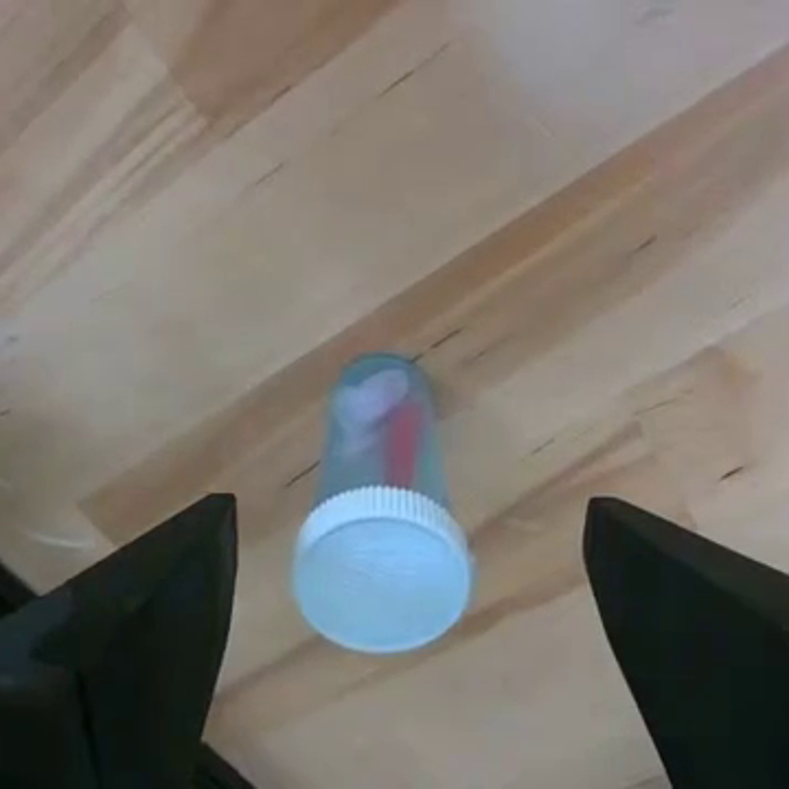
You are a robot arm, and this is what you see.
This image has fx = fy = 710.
1. Compute the lateral displacement of the white cap @ x=380, y=579 from the center of the fingertips. (in cm)
0.6 cm to the left
